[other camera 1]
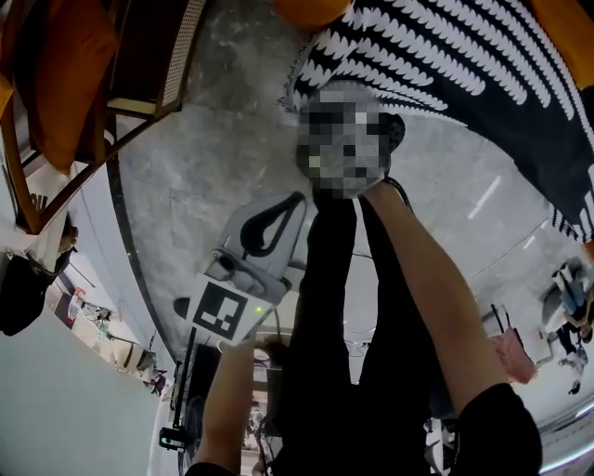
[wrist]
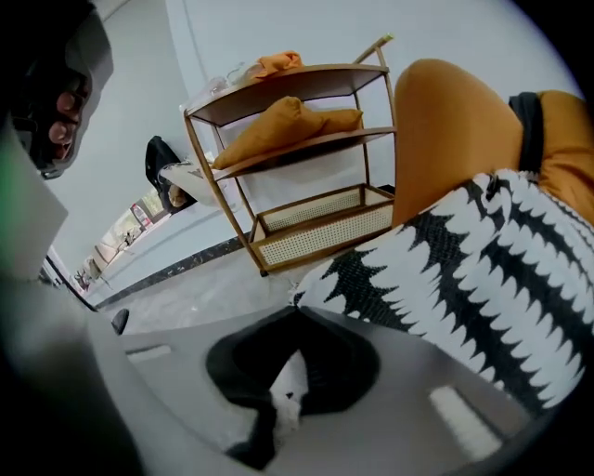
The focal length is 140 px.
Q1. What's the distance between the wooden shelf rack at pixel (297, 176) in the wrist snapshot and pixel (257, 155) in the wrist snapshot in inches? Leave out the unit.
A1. 15.6

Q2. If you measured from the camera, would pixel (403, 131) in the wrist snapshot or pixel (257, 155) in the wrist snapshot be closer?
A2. pixel (403, 131) in the wrist snapshot

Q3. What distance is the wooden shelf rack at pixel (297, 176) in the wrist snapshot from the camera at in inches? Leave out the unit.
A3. 28.6

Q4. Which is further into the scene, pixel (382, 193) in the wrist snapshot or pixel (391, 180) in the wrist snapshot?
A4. pixel (391, 180) in the wrist snapshot

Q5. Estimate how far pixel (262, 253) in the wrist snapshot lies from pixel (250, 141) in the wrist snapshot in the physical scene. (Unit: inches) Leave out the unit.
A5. 15.9

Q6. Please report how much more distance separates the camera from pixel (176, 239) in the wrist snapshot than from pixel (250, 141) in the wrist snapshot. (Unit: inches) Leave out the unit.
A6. 17.0

